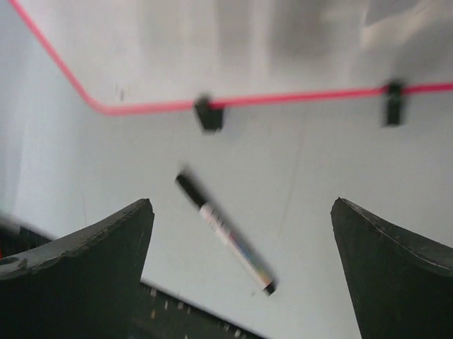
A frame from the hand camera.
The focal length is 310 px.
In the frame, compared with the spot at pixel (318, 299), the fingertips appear higher.
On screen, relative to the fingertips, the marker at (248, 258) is lower.
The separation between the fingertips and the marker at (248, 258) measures 146 mm.
